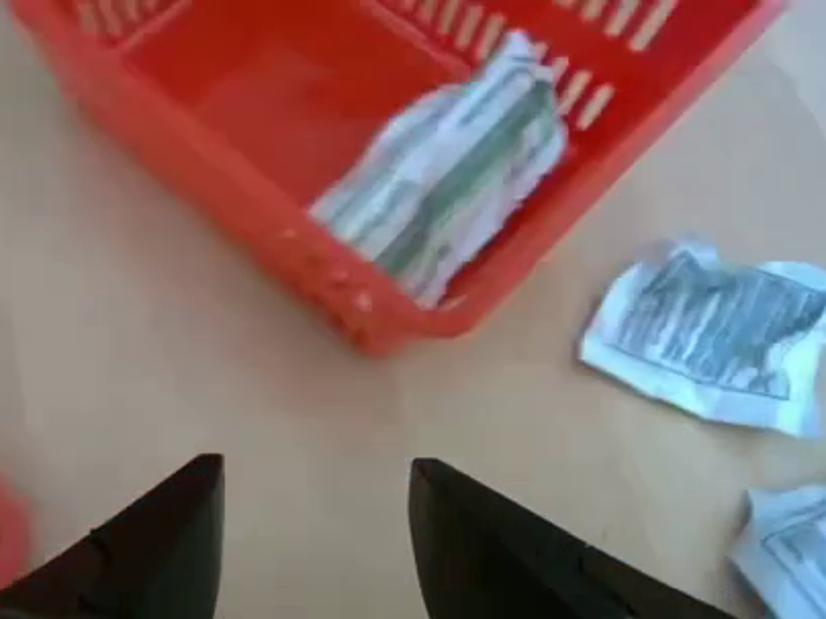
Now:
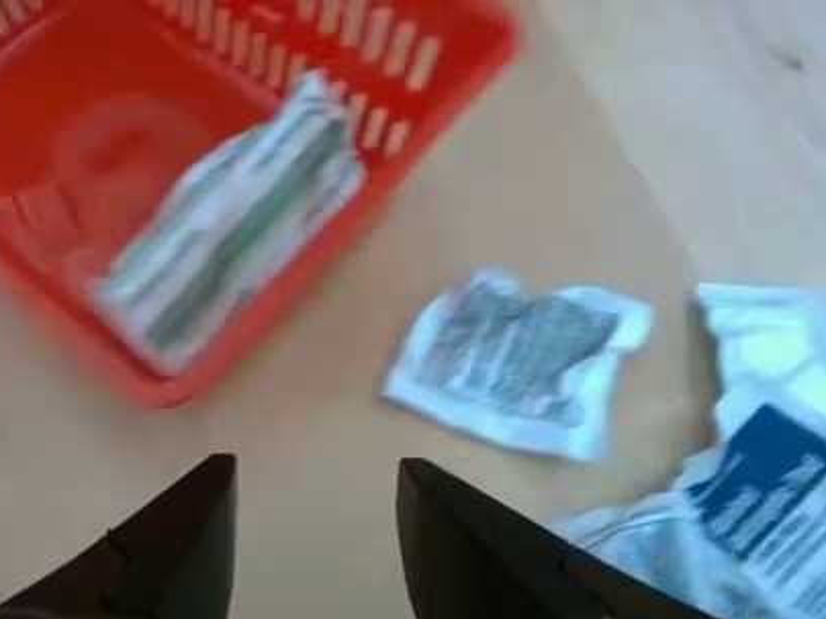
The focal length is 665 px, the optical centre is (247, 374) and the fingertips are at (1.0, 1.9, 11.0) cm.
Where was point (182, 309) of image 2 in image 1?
[394, 257]
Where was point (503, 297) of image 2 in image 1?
[704, 268]
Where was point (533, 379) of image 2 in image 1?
[736, 351]
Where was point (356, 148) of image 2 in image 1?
[557, 110]
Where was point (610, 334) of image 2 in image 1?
[819, 310]
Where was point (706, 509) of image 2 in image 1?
out of view
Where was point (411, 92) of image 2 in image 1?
[634, 53]
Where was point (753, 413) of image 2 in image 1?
out of view
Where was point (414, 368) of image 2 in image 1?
[608, 335]
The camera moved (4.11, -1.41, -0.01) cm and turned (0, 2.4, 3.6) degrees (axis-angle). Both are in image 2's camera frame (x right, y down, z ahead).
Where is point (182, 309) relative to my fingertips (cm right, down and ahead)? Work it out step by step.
Match in image 1: (394, 257)
Lens distortion: small
With the camera's turn undone = (394, 257) rotated by (0, -2.4, -3.6) degrees = (358, 250)
Shift in x = 358 - 182 = 176 px
Pixels from centre = 358 - 247 = 111 px
Depth = (focal length * move right - pixels from centre * move ahead) / shift = (665 * 4.11 - 111 * (-0.01)) / 176 = (2733.15 - (-1.11)) / 176 = 2734.26 / 176 = 15.5 cm
Right of the camera = (x - centre x) * depth / focal length = (182 - 247) * 15.5 / 665 = -1.5 cm
Down from the camera = (y - centre y) * depth / focal length = (309 - 374) * 15.5 / 665 = -1.5 cm
From the fingertips = (right, down, depth) - fingertips = (-1.5, -1.5, 15.5) - (1.0, 1.9, 11.0) = (-2.5, -3.4, 4.5) cm
If I closed now, would that point be between the fingertips? no
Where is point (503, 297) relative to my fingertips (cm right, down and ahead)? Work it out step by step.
Match in image 1: (704, 268)
Lens distortion: small
With the camera's turn undone = (704, 268) rotated by (0, -2.4, -3.6) degrees = (657, 244)
Shift in x = 657 - 503 = 154 px
Pixels from centre = 657 - 247 = 410 px
Depth = (focal length * move right - pixels from centre * move ahead) / shift = (665 * 4.11 - 410 * (-0.01)) / 154 = (2733.15 - (-4.1)) / 154 = 2737.25 / 154 = 17.8 cm
Right of the camera = (x - centre x) * depth / focal length = (503 - 247) * 17.8 / 665 = 6.9 cm
Down from the camera = (y - centre y) * depth / focal length = (297 - 374) * 17.8 / 665 = -2.1 cm
From the fingertips = (right, down, depth) - fingertips = (6.9, -2.1, 17.8) - (1.0, 1.9, 11.0) = (5.9, -4.0, 6.8) cm
If I closed now, would that point be between the fingertips? no
